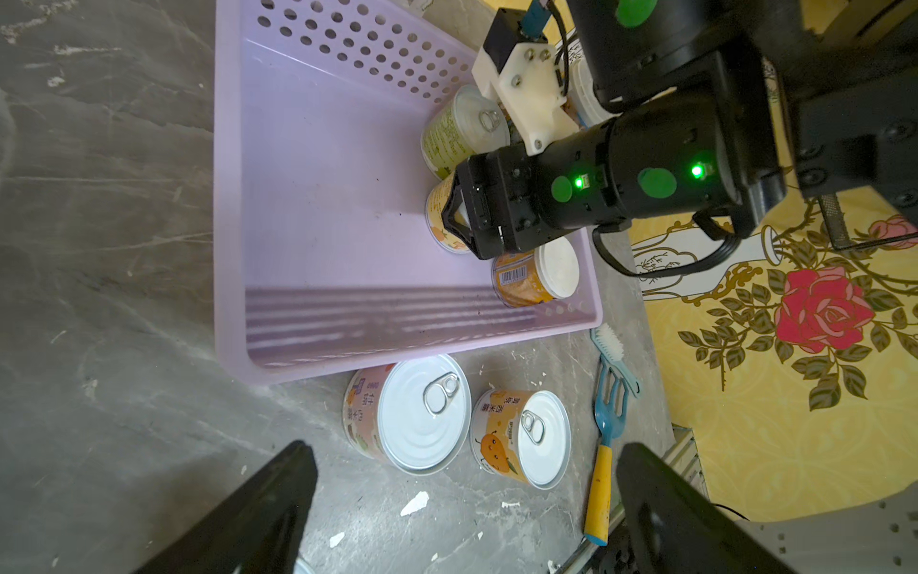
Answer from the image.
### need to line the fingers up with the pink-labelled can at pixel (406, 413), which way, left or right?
Left.

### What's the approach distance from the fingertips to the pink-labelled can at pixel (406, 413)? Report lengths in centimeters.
Roughly 8.8 centimeters.

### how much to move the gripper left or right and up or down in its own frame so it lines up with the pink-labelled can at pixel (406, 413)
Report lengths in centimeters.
Left: 3.6 centimeters; down: 8.1 centimeters.

